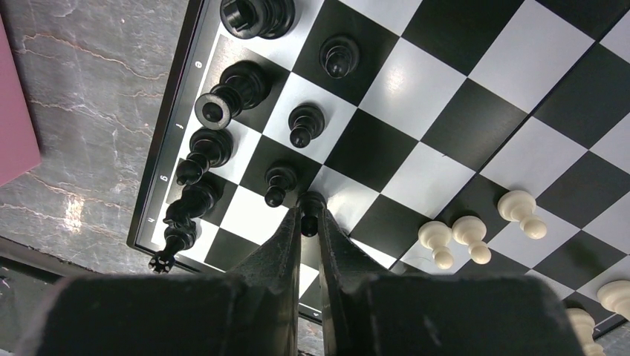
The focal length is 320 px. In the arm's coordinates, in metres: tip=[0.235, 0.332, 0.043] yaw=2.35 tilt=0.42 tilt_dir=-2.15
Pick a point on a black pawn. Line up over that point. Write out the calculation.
Black pawn: at (307, 122)
Spot straight below the gripper: (311, 203)
Offset right in the picture: about 0.000 m
Offset up in the picture: about 0.044 m
Picture right, in the arm's axes = (cos(yaw), sin(yaw)) = (cos(2.35), sin(2.35)) = (-0.703, 0.711)
Picture up, in the arm's axes = (-sin(yaw), cos(yaw)) = (-0.711, -0.703)
Move = offset right * picture right + offset up * picture up = 0.000 * (-0.703, 0.711) + 0.044 * (-0.711, -0.703) = (-0.031, -0.031) m
Target = tip + move = (0.235, 0.332) + (-0.031, -0.031) = (0.204, 0.301) m
Length of the move = sqrt((-0.031)^2 + (-0.031)^2) = 0.044 m
Lined up before moving (within 0.02 m)? 0.044 >= 0.02, so no
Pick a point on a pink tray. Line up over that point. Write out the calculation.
Pink tray: at (20, 159)
Spot straight below the gripper: (311, 203)
Offset right in the picture: about -0.154 m
Offset up in the picture: about 0.018 m
Picture right, in the arm's axes = (cos(yaw), sin(yaw)) = (cos(2.35), sin(2.35)) = (-0.703, 0.711)
Picture up, in the arm's axes = (-sin(yaw), cos(yaw)) = (-0.711, -0.703)
Move = offset right * picture right + offset up * picture up = -0.154 * (-0.703, 0.711) + 0.018 * (-0.711, -0.703) = (0.095, -0.122) m
Target = tip + move = (0.235, 0.332) + (0.095, -0.122) = (0.330, 0.210) m
Length of the move = sqrt(0.095^2 + (-0.122)^2) = 0.155 m
Lined up before moving (within 0.02 m)? 0.155 >= 0.02, so no
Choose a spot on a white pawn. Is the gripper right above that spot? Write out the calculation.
White pawn: at (517, 203)
Spot straight below the gripper: (311, 203)
Offset right in the picture: about 0.095 m
Offset up in the picture: about 0.006 m
Picture right, in the arm's axes = (cos(yaw), sin(yaw)) = (cos(2.35), sin(2.35)) = (-0.703, 0.711)
Picture up, in the arm's axes = (-sin(yaw), cos(yaw)) = (-0.711, -0.703)
Move = offset right * picture right + offset up * picture up = 0.095 * (-0.703, 0.711) + 0.006 * (-0.711, -0.703) = (-0.071, 0.063) m
Target = tip + move = (0.235, 0.332) + (-0.071, 0.063) = (0.164, 0.395) m
Length of the move = sqrt((-0.071)^2 + 0.063^2) = 0.095 m
Lined up (within 0.02 m)? 0.095 >= 0.02, so no
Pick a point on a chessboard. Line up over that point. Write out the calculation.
Chessboard: at (475, 111)
Spot straight below the gripper: (311, 203)
Offset right in the picture: about 0.070 m
Offset up in the picture: about 0.048 m
Picture right, in the arm's axes = (cos(yaw), sin(yaw)) = (cos(2.35), sin(2.35)) = (-0.703, 0.711)
Picture up, in the arm's axes = (-sin(yaw), cos(yaw)) = (-0.711, -0.703)
Move = offset right * picture right + offset up * picture up = 0.070 * (-0.703, 0.711) + 0.048 * (-0.711, -0.703) = (-0.083, 0.016) m
Target = tip + move = (0.235, 0.332) + (-0.083, 0.016) = (0.152, 0.348) m
Length of the move = sqrt((-0.083)^2 + 0.016^2) = 0.085 m
Lined up before moving (within 0.02 m)? 0.085 >= 0.02, so no
